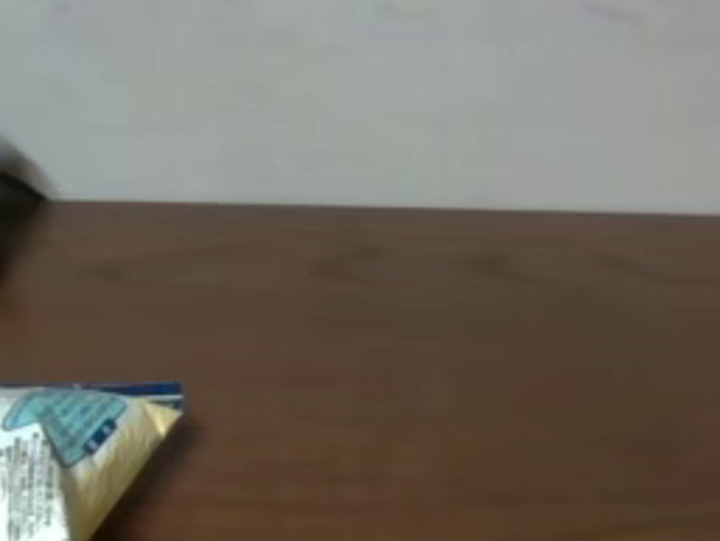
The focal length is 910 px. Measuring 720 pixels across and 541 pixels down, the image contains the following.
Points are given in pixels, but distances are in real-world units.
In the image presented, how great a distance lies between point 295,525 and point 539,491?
0.323ft

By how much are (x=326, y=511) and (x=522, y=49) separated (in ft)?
1.082

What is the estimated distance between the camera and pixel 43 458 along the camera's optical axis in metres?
0.269

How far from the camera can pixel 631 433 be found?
40.7 centimetres

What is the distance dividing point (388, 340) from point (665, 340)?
0.137 metres

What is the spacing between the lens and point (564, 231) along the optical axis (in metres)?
0.589

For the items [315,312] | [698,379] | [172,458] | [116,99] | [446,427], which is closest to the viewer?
[172,458]

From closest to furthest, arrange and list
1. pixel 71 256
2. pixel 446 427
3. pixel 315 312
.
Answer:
pixel 446 427 < pixel 315 312 < pixel 71 256

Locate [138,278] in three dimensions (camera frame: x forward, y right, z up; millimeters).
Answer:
(504, -125, -4)

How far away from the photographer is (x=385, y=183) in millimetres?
602

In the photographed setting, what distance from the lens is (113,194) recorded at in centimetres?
59.7

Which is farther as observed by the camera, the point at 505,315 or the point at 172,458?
the point at 505,315

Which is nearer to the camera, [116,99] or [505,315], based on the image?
[505,315]

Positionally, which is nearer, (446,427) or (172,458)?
(172,458)

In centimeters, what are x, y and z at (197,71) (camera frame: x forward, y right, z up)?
(56.1, -10.1, 12.2)

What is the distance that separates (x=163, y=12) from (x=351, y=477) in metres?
0.317

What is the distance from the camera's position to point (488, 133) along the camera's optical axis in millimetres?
591

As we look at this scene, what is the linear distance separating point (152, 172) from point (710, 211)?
0.358 meters

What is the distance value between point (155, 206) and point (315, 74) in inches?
5.29

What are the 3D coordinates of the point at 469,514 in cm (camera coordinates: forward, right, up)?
(35.2, 4.1, -9.3)

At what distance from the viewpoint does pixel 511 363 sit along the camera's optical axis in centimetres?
45.2

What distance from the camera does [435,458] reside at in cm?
38.1

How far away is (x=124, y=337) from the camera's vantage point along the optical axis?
1.471 ft
